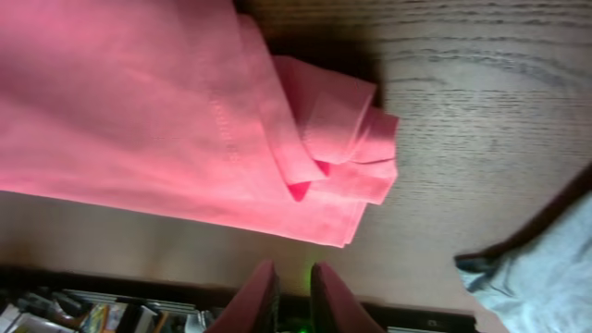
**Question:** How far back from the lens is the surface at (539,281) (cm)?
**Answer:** About 23cm.

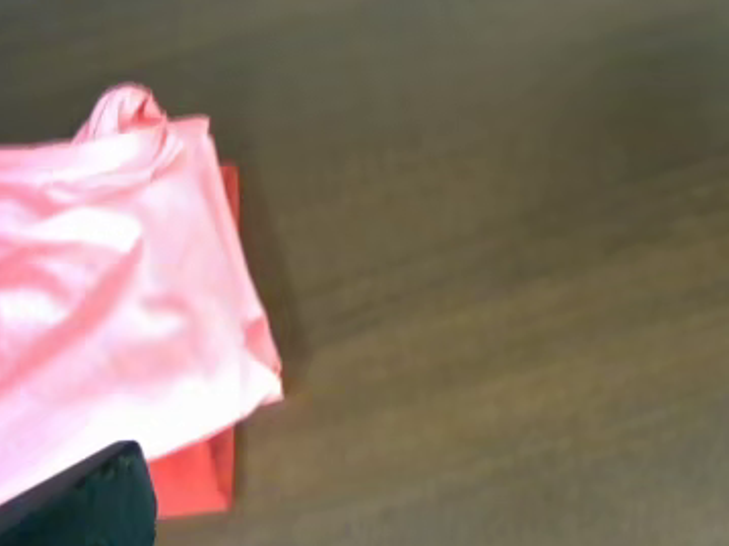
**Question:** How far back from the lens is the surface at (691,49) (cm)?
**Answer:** About 43cm.

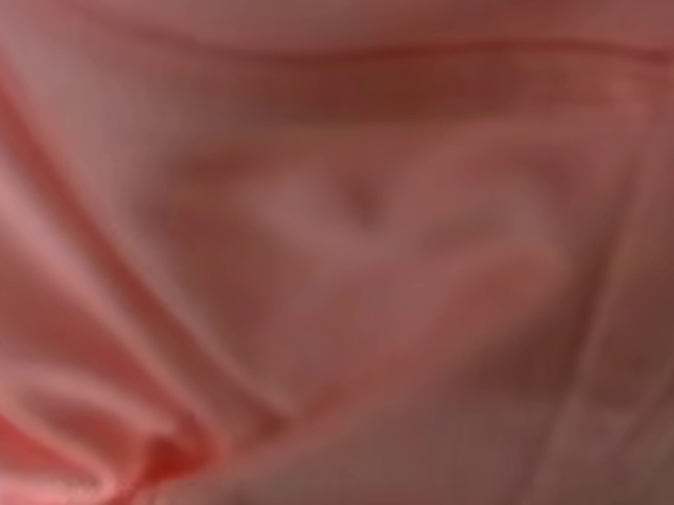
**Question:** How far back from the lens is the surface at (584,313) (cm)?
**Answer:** About 9cm.

